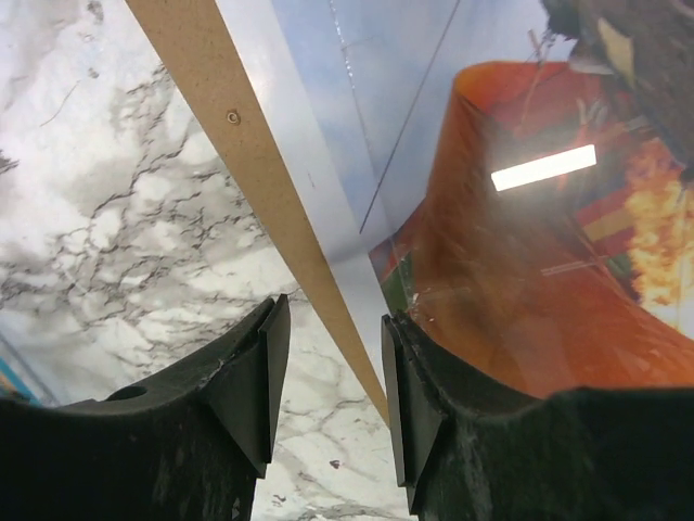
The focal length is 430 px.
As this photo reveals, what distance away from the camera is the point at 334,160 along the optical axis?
0.155m

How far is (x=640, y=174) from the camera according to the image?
127mm

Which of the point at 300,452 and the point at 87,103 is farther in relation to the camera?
the point at 300,452

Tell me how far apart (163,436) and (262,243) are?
15.0 cm

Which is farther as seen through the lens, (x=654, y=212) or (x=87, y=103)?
(x=87, y=103)

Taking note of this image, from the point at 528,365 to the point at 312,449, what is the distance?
168 millimetres

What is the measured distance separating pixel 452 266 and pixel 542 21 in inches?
3.28

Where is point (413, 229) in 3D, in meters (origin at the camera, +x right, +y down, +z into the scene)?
(0.024, -0.013, 0.160)

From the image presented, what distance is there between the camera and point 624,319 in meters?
0.151

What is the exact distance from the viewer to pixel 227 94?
5.77 inches

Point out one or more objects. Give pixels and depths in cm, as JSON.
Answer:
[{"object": "backing board", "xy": [239, 141], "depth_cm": 15.6}]

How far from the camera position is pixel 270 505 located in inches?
13.31

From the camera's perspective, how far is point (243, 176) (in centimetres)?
16.4

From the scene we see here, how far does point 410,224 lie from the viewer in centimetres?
15.9

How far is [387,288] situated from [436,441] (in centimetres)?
11.0

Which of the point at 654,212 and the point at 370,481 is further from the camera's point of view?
the point at 370,481

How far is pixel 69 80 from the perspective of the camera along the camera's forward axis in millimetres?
185

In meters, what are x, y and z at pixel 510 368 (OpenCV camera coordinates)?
(0.066, 0.043, 0.175)
